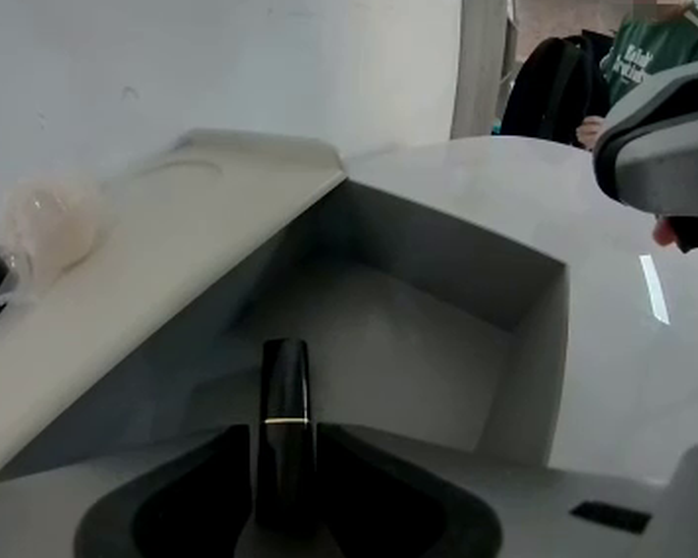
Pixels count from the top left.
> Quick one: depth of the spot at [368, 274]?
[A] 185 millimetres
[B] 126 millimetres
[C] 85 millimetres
A
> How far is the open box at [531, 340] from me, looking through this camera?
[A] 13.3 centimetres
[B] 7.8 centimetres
A
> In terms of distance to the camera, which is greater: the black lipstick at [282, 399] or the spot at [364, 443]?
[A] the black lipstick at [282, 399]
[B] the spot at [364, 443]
A
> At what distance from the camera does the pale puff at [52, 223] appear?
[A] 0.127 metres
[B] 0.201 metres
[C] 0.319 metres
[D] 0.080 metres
D
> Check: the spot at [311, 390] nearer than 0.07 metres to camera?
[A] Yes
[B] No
B
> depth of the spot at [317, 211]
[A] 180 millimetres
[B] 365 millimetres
A
